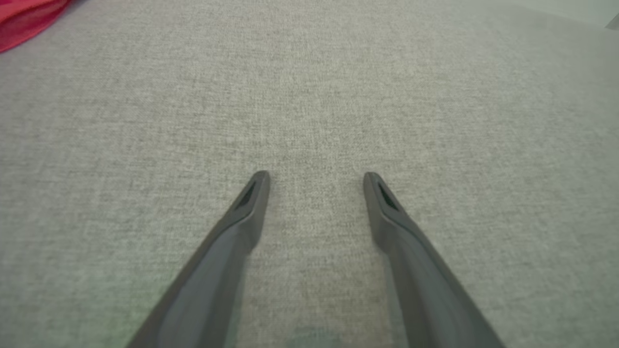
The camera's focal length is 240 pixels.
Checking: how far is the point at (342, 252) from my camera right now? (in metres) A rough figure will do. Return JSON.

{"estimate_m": 0.08}

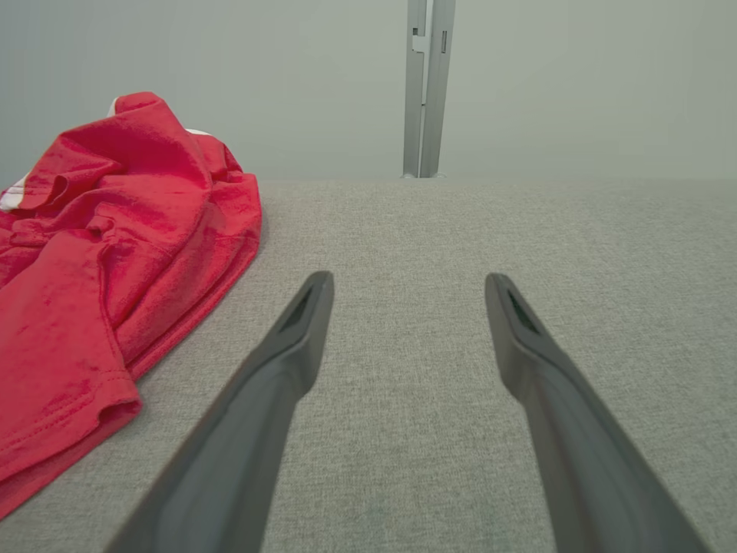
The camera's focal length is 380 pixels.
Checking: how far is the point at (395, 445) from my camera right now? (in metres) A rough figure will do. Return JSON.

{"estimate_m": 0.18}

